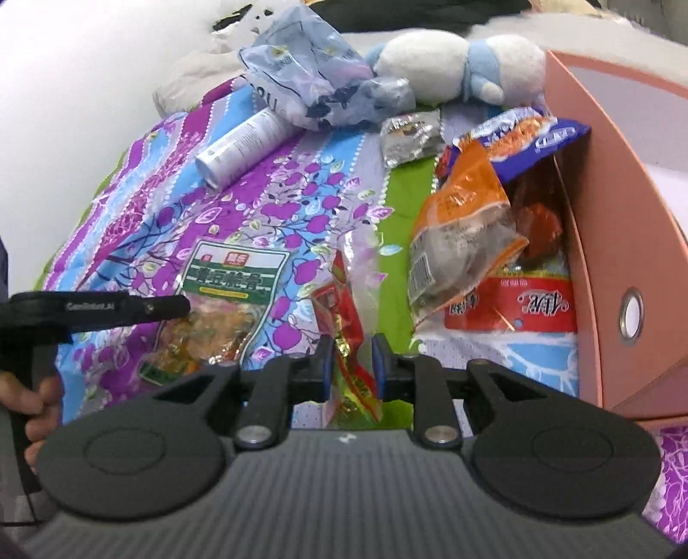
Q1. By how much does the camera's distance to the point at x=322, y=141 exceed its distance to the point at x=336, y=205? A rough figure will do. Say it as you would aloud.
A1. Nine centimetres.

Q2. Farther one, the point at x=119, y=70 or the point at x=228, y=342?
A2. The point at x=119, y=70.

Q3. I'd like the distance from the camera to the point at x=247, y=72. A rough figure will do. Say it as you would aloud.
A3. Forty centimetres.

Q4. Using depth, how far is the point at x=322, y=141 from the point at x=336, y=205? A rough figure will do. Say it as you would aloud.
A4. Fourteen centimetres.

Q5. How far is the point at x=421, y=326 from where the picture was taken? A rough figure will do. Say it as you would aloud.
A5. Twenty-one centimetres.

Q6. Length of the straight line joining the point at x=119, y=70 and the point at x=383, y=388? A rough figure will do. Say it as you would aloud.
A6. One hundred forty-nine centimetres.

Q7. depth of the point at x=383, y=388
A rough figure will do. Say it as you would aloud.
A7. Nine centimetres.

